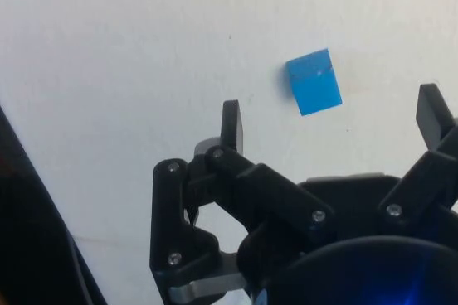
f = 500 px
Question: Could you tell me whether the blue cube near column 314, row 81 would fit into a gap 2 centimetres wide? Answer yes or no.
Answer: No

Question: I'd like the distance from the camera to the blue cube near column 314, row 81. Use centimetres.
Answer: Roughly 55.9 centimetres

